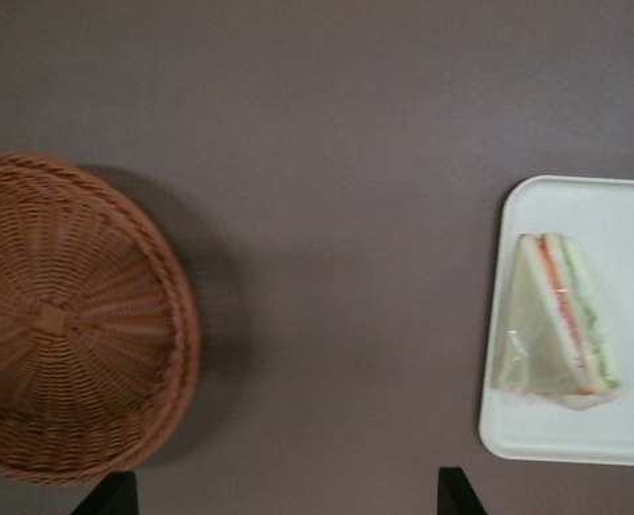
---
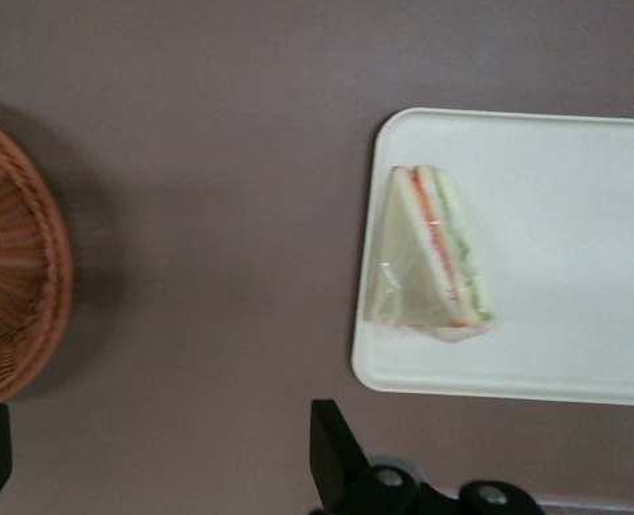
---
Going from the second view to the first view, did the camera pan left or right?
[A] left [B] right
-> [A]
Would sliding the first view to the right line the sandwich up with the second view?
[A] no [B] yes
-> [A]
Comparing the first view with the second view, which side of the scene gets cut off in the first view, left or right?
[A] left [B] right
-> [B]
